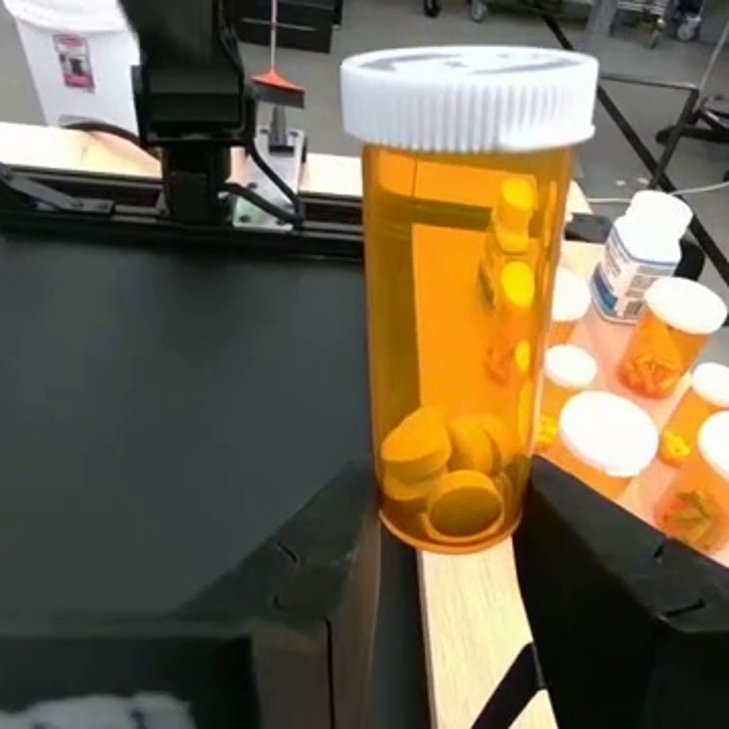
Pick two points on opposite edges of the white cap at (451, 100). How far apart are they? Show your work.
True span ≈ 2.7 cm
Edge pixels: (341, 100), (594, 100)
Span in pixels = 594 - 341 = 253 px
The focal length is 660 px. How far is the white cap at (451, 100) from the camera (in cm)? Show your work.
Depth = focal length × true span / span in pixels = 660 × 2.7 / 253 = 7.0 cm
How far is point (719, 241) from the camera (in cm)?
237.0
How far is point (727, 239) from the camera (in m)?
2.376
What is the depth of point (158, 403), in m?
0.420
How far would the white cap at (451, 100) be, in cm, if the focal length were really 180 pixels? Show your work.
Depth = focal length × true span / span in pixels = 180 × 2.7 / 253 = 1.9 cm
